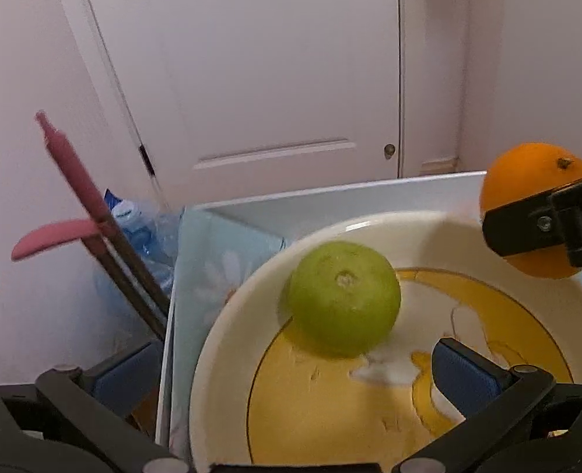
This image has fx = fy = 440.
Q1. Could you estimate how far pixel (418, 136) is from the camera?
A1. approximately 127.7 centimetres

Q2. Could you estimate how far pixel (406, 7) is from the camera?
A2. approximately 96.8 centimetres

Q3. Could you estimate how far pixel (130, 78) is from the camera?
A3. approximately 107.1 centimetres

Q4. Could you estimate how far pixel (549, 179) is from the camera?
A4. approximately 14.2 centimetres

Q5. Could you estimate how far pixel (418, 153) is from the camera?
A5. approximately 132.7 centimetres

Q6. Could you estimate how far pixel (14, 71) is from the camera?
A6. approximately 70.4 centimetres

